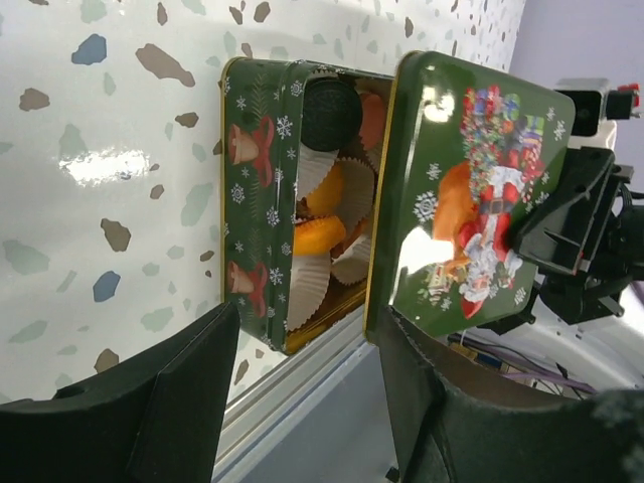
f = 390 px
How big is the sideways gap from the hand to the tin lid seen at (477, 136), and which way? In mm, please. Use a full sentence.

Measured left/right from the fingertips, the tin lid seen at (477, 136) sits 97 millimeters right.

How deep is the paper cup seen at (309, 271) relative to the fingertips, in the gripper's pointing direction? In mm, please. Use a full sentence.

The paper cup seen at (309, 271) lies ahead of the gripper tips, along the gripper axis, by 103 millimeters.

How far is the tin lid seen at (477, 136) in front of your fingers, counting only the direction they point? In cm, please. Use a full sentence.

Along the gripper's pointing direction, the tin lid seen at (477, 136) lies ahead of the fingertips by 12.0 centimeters.

